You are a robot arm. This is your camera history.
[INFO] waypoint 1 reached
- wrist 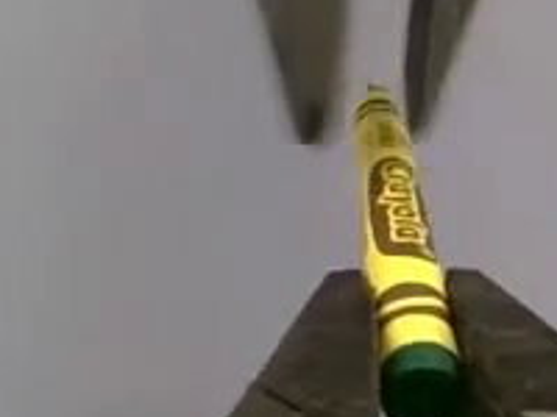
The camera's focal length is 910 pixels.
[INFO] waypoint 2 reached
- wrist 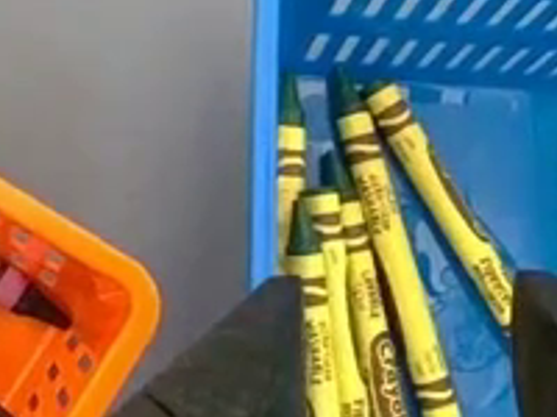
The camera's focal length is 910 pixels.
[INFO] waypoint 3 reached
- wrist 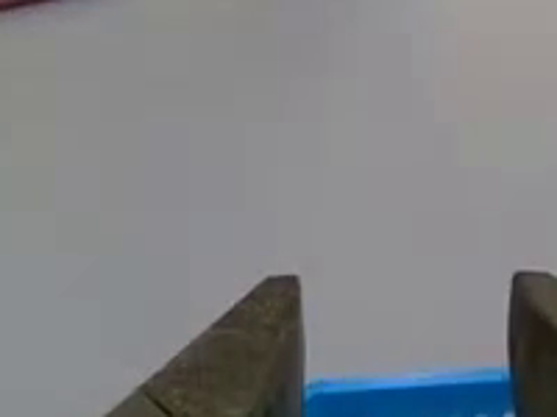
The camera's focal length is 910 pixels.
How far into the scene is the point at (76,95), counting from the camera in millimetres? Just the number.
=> 412
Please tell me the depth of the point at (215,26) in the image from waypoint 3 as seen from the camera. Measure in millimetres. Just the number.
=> 455
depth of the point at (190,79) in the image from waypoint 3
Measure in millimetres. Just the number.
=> 421
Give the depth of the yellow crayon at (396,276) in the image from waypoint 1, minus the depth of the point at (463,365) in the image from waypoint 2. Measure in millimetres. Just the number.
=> -124
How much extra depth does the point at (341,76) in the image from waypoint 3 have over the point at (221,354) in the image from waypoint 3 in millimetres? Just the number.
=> 339
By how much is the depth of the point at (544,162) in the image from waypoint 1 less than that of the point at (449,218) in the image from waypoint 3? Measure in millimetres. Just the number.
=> 57
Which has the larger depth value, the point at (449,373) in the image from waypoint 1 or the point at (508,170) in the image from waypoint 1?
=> point at (508,170) in the image from waypoint 1
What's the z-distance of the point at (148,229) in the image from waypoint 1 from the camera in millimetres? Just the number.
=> 276
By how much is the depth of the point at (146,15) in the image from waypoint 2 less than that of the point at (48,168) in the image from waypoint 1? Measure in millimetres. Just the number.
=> 65
